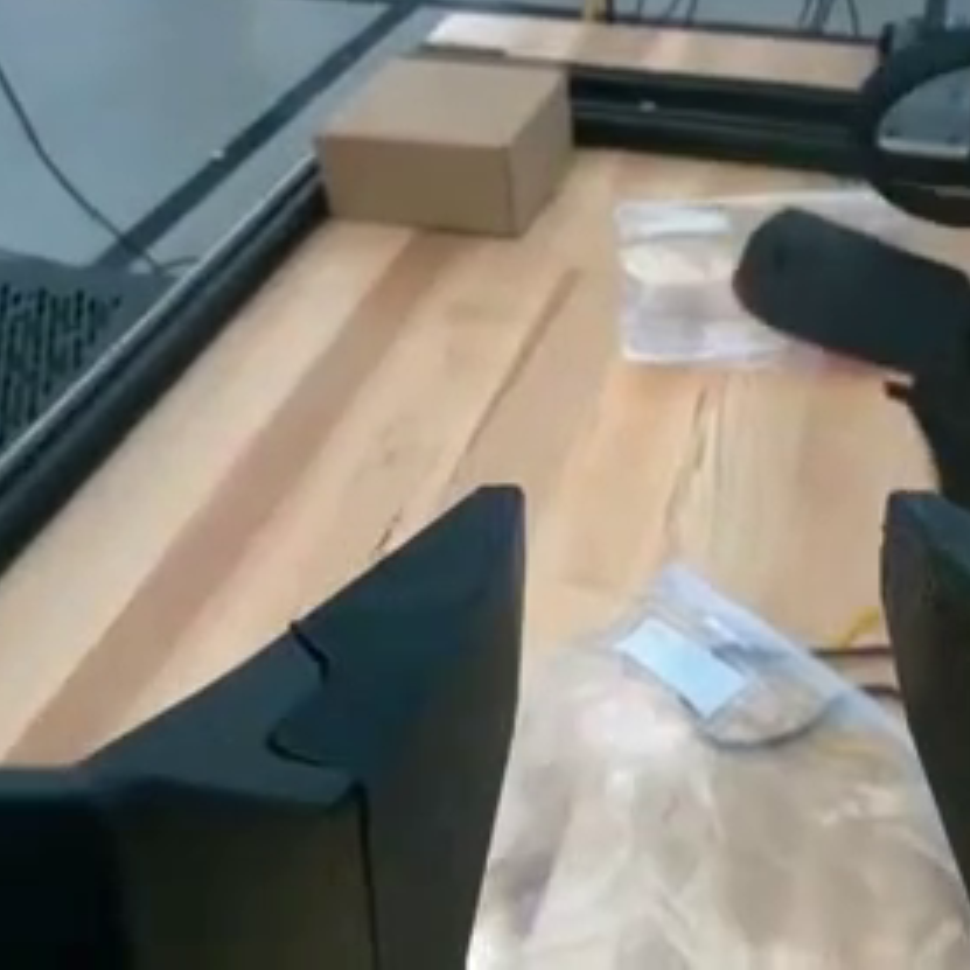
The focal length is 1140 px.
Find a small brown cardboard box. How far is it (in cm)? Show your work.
Location: (446, 141)
Endpoints: (320, 135), (568, 154)
Span in pixels = √((568 − 320)² + (154 − 135)²) = 249 px
Actual span ≈ 13.3 cm
Distance from the camera = focal length × actual span / span in pixels = 1140 × 13.3 / 249 = 60.9 cm
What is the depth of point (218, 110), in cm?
251.6
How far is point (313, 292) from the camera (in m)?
0.559
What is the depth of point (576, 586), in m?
0.405
